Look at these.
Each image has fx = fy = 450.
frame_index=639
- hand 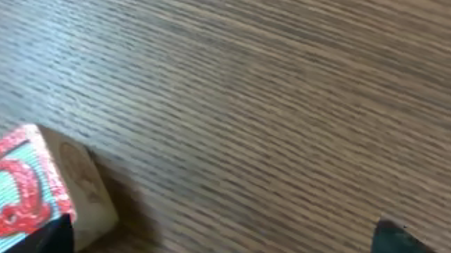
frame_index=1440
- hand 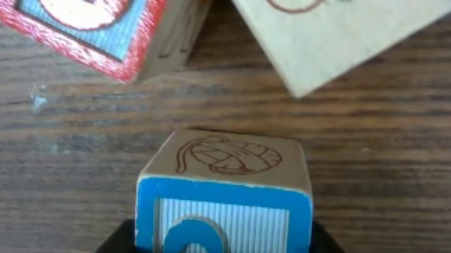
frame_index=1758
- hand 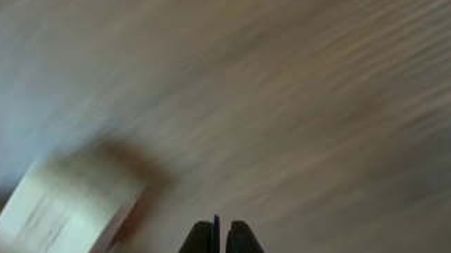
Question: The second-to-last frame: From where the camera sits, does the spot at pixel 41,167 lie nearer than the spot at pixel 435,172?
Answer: no

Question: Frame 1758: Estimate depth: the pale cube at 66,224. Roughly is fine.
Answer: Roughly 5 in from the viewpoint.

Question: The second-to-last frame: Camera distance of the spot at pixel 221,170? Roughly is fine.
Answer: Somewhere near 3 in.

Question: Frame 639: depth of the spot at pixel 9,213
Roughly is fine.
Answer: The depth is 4 in.

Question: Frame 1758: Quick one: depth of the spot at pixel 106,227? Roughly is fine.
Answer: It's 5 in away.

